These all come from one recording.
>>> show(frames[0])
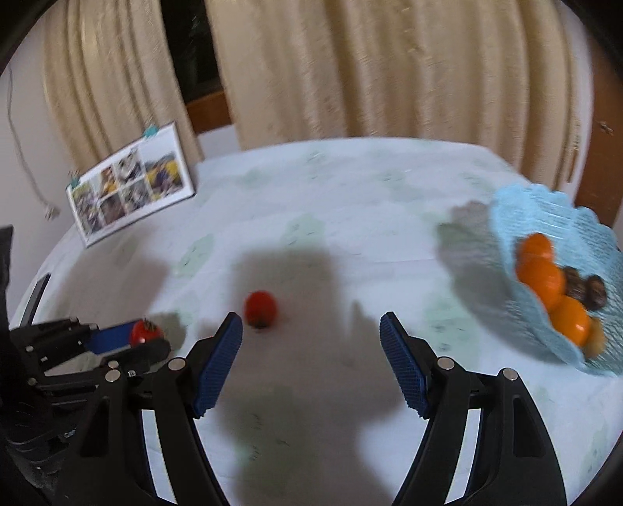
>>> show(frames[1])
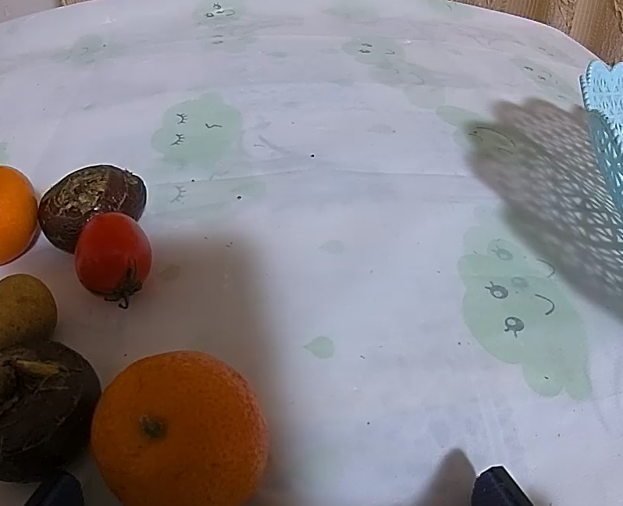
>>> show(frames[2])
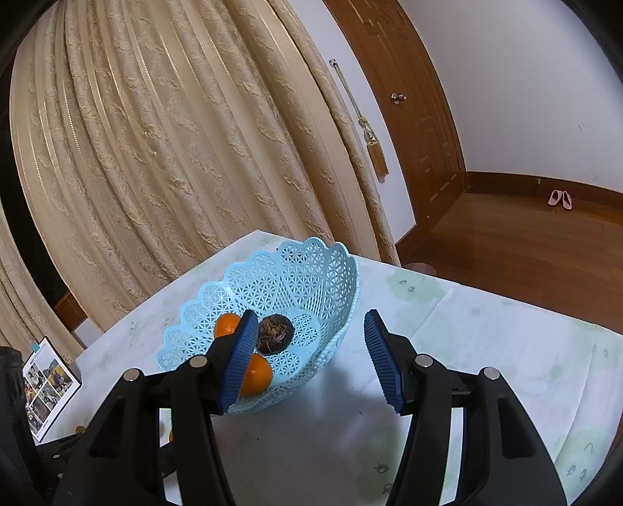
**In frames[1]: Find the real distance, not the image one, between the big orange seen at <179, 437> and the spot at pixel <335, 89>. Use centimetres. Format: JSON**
{"value_cm": 23}

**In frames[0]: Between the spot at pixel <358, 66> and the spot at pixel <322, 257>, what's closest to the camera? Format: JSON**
{"value": "spot at pixel <322, 257>"}

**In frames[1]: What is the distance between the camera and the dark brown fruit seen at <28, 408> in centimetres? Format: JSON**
{"value_cm": 10}

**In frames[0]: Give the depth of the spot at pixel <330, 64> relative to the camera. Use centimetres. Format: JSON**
{"value_cm": 50}

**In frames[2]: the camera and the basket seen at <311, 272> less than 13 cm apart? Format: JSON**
{"value": false}

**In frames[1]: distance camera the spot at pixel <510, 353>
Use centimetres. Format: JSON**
{"value_cm": 14}

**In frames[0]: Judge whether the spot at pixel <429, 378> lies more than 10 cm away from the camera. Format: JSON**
{"value": false}

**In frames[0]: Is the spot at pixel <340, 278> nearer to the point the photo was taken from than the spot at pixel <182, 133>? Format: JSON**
{"value": true}

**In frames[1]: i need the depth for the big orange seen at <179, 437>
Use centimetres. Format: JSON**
{"value_cm": 8}

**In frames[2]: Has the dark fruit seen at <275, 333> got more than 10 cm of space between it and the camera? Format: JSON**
{"value": true}

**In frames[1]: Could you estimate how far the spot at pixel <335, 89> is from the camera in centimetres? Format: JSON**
{"value_cm": 27}

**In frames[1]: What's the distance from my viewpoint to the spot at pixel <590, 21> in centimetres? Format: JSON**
{"value_cm": 65}

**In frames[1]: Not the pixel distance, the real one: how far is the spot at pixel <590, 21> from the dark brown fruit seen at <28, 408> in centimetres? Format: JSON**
{"value_cm": 90}

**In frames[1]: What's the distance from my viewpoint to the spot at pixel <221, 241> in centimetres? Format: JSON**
{"value_cm": 17}

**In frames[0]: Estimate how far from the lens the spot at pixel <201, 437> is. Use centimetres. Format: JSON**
{"value_cm": 11}

